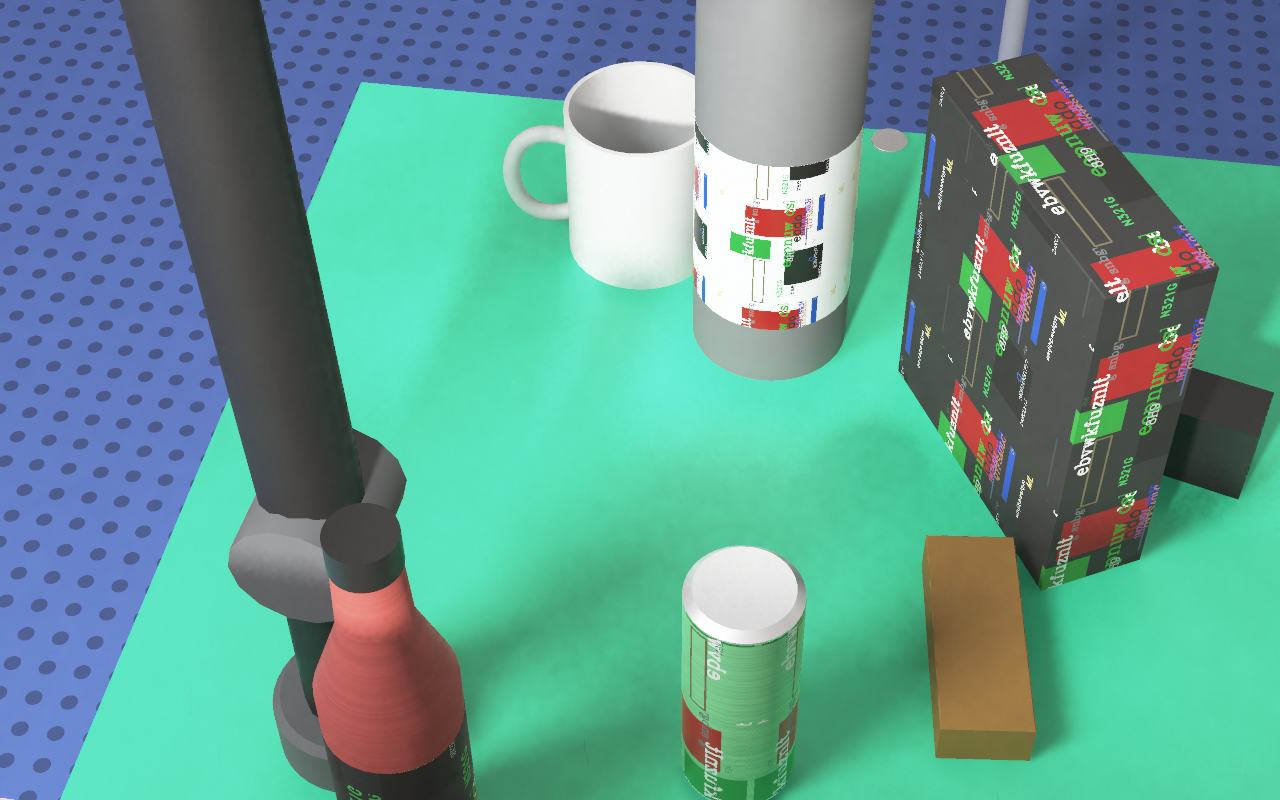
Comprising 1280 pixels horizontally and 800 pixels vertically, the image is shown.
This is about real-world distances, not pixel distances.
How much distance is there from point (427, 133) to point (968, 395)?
0.422 meters

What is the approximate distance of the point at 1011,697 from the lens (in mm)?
929

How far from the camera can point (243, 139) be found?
2.183 feet

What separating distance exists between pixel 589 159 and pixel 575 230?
0.067 metres

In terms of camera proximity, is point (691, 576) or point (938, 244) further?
point (938, 244)

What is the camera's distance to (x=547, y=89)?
8.867 ft

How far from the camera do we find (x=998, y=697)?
3.048 ft

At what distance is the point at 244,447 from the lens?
31.01 inches

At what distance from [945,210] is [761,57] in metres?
0.125

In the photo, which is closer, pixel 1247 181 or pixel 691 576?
pixel 691 576

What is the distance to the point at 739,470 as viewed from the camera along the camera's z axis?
41.82 inches

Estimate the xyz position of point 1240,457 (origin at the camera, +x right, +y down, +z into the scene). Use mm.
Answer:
(311, 30, 1023)

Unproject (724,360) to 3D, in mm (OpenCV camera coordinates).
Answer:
(47, -22, 1109)

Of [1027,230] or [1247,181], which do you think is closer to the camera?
[1027,230]

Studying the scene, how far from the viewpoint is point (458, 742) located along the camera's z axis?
32.11 inches

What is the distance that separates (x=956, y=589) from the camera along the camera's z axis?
973 mm

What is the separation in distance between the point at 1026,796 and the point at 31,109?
6.934ft
